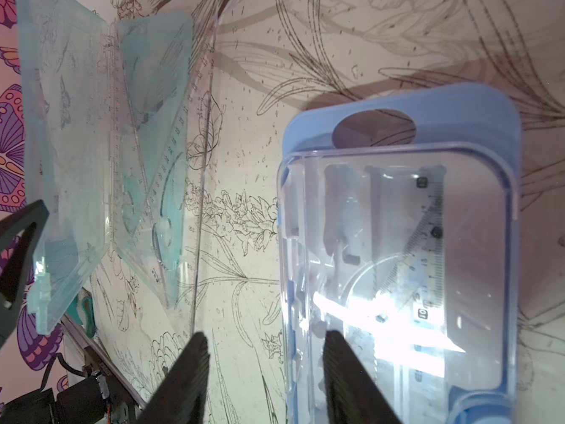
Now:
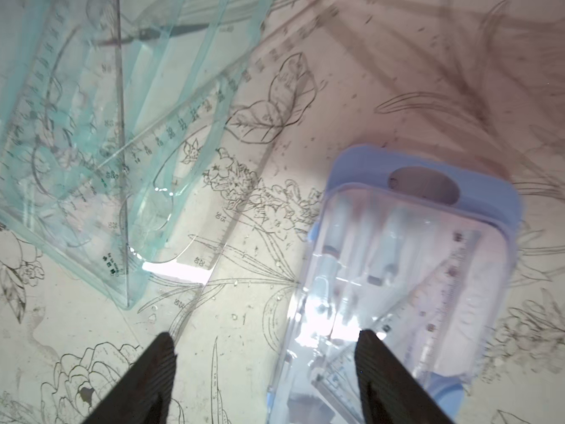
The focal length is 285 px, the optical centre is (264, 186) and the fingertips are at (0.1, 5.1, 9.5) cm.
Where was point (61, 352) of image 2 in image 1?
[152, 339]
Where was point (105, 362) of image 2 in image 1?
[168, 347]
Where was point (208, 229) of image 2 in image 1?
[188, 239]
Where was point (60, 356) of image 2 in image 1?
[152, 342]
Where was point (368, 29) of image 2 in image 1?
[238, 51]
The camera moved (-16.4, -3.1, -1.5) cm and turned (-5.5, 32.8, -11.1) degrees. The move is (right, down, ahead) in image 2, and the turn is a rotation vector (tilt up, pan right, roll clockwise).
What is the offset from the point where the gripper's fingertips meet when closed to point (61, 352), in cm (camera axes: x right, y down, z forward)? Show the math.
In image 1: (152, 339)
Lens distortion: small
Corrected for the turn = (152, 339) rotated by (5.5, -32.8, 11.1) degrees = (-164, 328)
Parallax in x = -164 - 61 = -225 px
Pixels from centre = -164 - 264 = -428 px
Depth = (focal length * move right - pixels from centre * move ahead) / parallax = (285 * (-16.4) - (-428) * (-1.5)) / (-225) = (-4674 - 642) / (-225) = -5316 / (-225) = 23.6 cm
Right of the camera: about -16.9 cm
Down from the camera: about 12.9 cm
From the fingertips = (right, down, depth) - fingertips = (-16.9, 12.9, 23.6) - (0.1, 5.1, 9.5) = (-17.0, 7.8, 14.1) cm
If I closed now, would that point be between the fingertips? no
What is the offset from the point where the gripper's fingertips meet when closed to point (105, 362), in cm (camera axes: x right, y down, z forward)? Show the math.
In image 1: (168, 347)
Lens distortion: small
Corrected for the turn = (168, 347) rotated by (5.5, -32.8, 11.1) degrees = (-127, 337)
Parallax in x = -127 - 105 = -232 px
Pixels from centre = -127 - 264 = -391 px
Depth = (focal length * move right - pixels from centre * move ahead) / parallax = (285 * (-16.4) - (-391) * (-1.5)) / (-232) = (-4674 - 586.5) / (-232) = -5260.5 / (-232) = 22.7 cm
Right of the camera: about -12.7 cm
Down from the camera: about 13.1 cm
From the fingertips = (right, down, depth) - fingertips = (-12.7, 13.1, 22.7) - (0.1, 5.1, 9.5) = (-12.8, 8.0, 13.2) cm
If I closed now, would that point be between the fingertips? no
